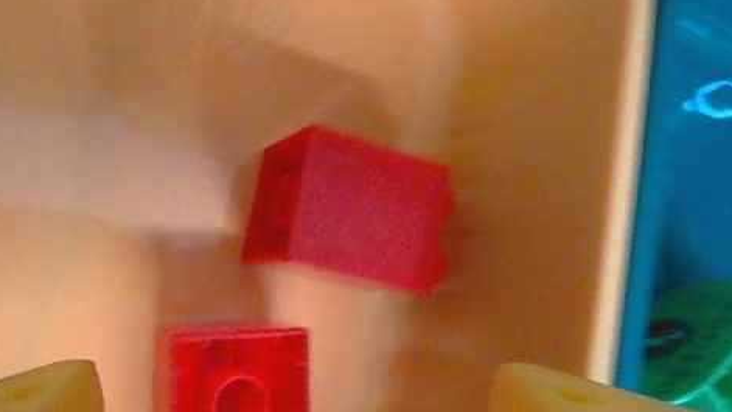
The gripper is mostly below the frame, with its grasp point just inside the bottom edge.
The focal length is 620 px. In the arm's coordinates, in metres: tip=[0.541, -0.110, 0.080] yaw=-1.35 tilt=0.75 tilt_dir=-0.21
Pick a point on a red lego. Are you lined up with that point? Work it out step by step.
Red lego: pixel (345, 204)
Where the gripper would land if lowered vertically: (223, 365)
Error right in the image ≈ 0.025 m
Error up in the image ≈ 0.035 m
Image right, in the arm's axes = (cos(yaw), sin(yaw)) = (cos(-1.35), sin(-1.35)) = (0.219, -0.976)
Image up, in the arm's axes = (-sin(yaw), cos(yaw)) = (0.976, 0.219)
Move = error right * image right + error up * image up = 0.025 * (0.219, -0.976) + 0.035 * (0.976, 0.219) = (0.040, -0.017) m
New position = tip + move = (0.541, -0.110) + (0.040, -0.017) = (0.581, -0.127) m
Length of the move = sqrt(0.040^2 + (-0.017)^2) = 0.043 m
Lined up (within 0.02 m)? 0.043 >= 0.02, so no
